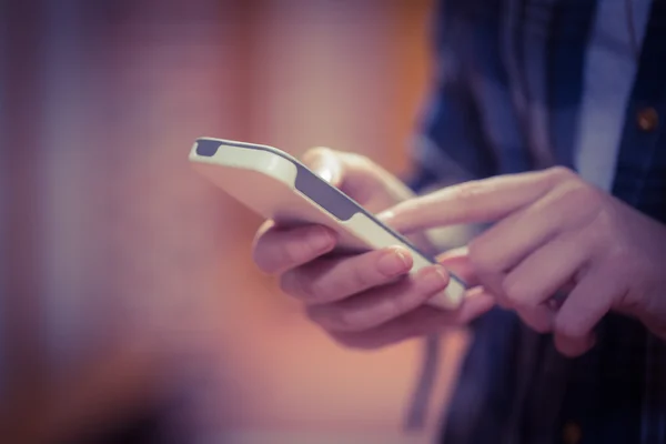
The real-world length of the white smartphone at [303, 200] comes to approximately 0.12 meters.
